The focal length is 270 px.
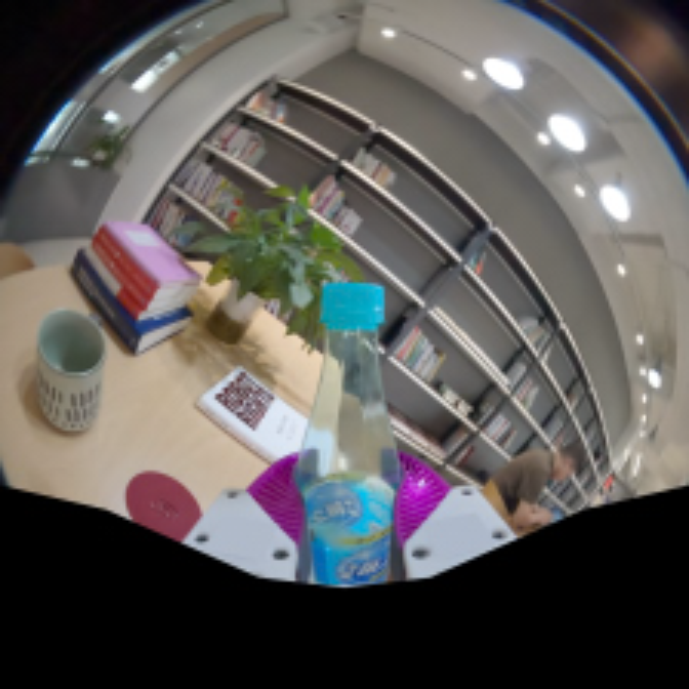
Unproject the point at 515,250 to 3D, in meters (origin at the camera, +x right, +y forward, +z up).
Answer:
(1.282, 1.647, 0.703)

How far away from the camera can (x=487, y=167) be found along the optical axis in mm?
1732

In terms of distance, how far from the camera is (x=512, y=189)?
177.7cm

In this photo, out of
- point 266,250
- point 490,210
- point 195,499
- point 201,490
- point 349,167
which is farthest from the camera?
point 490,210

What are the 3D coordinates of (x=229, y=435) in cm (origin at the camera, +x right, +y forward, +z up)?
(-17.0, 35.1, -13.4)

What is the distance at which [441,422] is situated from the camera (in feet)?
7.613

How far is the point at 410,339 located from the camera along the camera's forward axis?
73.76 inches

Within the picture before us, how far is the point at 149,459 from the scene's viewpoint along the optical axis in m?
0.212

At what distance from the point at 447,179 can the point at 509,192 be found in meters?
0.820

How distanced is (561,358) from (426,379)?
171.4cm

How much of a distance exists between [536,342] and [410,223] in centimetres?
150.9

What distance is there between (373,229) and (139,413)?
1.943 m

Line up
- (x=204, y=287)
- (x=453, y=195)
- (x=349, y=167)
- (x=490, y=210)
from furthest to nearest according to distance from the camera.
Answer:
1. (x=490, y=210)
2. (x=453, y=195)
3. (x=349, y=167)
4. (x=204, y=287)

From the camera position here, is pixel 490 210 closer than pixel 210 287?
No

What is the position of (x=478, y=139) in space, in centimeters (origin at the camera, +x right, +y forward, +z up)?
(120.8, 165.7, 185.4)

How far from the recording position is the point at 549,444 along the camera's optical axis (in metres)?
2.234

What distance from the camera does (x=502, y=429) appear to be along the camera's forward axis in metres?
2.131

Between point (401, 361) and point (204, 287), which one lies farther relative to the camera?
point (401, 361)

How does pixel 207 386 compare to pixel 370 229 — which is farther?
pixel 370 229

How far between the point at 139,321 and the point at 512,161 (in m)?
2.891

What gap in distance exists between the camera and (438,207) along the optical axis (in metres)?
1.843

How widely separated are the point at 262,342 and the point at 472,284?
1695 millimetres

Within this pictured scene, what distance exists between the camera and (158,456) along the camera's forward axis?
0.226 metres
